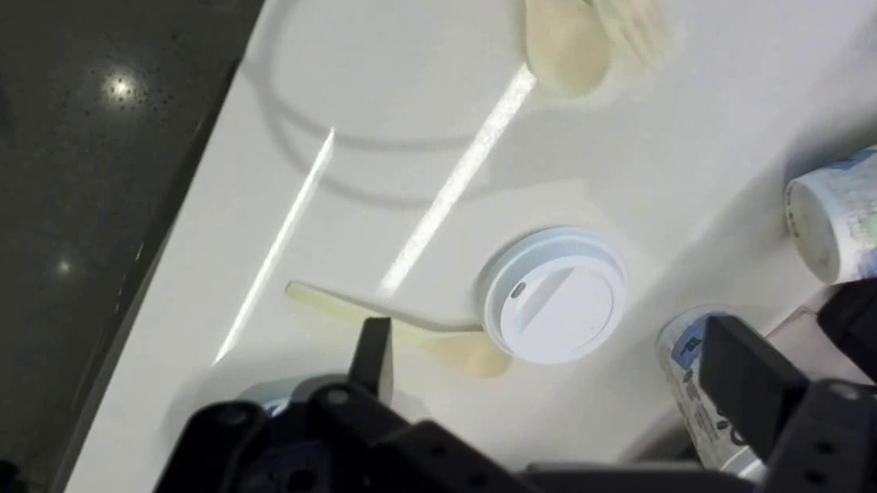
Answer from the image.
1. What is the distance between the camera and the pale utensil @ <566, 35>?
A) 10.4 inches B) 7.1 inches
A
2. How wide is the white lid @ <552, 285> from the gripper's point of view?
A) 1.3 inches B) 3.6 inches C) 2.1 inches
B
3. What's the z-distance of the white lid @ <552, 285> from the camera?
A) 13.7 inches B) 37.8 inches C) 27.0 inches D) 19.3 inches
A
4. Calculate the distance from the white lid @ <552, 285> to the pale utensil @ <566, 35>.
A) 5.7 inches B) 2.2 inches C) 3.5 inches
A
